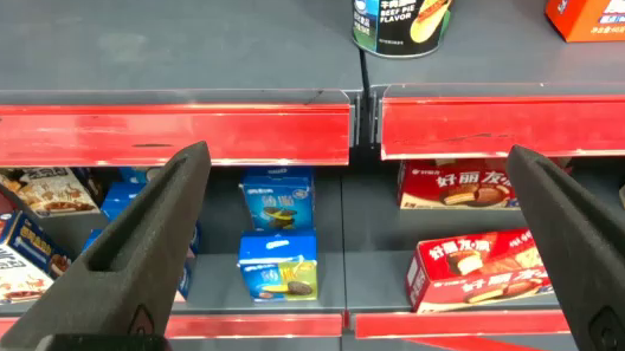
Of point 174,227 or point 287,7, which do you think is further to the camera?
point 287,7

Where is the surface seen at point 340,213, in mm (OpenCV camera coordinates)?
(47, 62, 632)

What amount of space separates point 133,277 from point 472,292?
0.500 metres

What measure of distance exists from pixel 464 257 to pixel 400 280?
121mm

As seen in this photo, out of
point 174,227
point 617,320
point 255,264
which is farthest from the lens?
point 255,264

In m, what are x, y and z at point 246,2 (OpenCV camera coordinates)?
(-0.051, -0.137, 0.306)

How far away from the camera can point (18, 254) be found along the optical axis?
1.613 feet

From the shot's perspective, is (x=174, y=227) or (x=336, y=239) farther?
(x=336, y=239)

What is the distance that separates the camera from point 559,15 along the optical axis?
25.7 centimetres

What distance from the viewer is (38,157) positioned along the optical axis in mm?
258

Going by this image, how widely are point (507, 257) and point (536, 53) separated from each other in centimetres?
30.1

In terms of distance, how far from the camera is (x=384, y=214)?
62.5 centimetres

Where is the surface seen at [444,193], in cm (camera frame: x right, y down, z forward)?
(20.8, 2.8, 59.6)

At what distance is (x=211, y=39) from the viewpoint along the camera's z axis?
277 millimetres

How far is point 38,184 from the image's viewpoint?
61.0 cm

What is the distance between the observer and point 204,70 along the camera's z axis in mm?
256

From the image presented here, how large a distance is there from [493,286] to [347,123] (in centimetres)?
37.0

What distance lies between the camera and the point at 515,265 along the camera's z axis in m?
0.464

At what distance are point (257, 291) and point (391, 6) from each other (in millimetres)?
410

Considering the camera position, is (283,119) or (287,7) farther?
(287,7)

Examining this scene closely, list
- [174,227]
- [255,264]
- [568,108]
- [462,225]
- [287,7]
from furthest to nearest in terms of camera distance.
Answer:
1. [462,225]
2. [255,264]
3. [287,7]
4. [568,108]
5. [174,227]

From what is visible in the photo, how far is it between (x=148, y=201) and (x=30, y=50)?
260mm

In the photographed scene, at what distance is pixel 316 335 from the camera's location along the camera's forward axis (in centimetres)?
55.9
